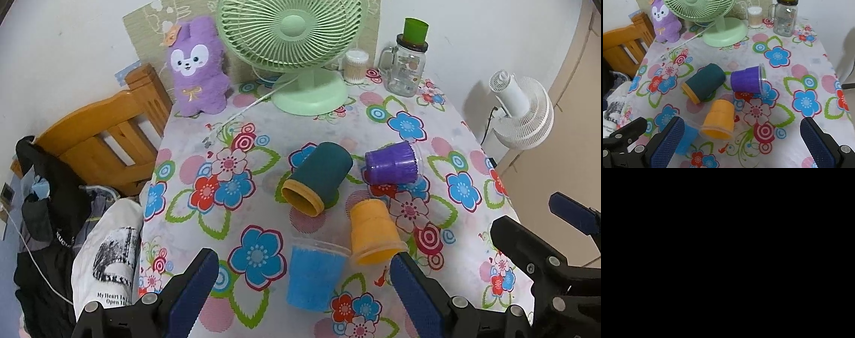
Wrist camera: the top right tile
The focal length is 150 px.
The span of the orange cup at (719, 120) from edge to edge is 6.0cm.
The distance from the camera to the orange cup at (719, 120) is 27.1cm.
